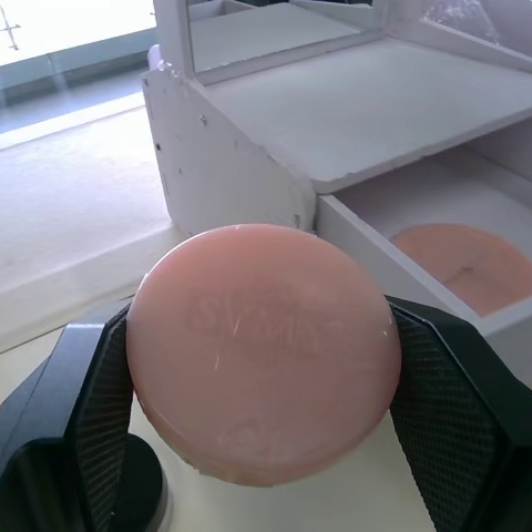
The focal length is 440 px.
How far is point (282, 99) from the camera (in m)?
0.23
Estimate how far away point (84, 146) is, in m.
0.49
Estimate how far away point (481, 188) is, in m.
0.22
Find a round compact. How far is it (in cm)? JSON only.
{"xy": [264, 348], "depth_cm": 8.5}
